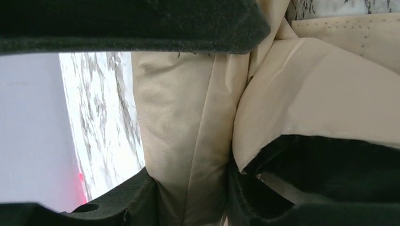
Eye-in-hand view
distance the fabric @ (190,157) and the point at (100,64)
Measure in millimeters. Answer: Looks like 240mm.
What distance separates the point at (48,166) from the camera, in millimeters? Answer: The camera is 515mm from the point at (48,166).
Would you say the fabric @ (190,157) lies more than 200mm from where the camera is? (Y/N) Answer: N
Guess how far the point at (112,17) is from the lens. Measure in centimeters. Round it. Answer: The camera is 7cm from the point at (112,17).
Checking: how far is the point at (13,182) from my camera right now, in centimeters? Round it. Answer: Close to 48cm.
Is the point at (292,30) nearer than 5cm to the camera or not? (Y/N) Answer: N
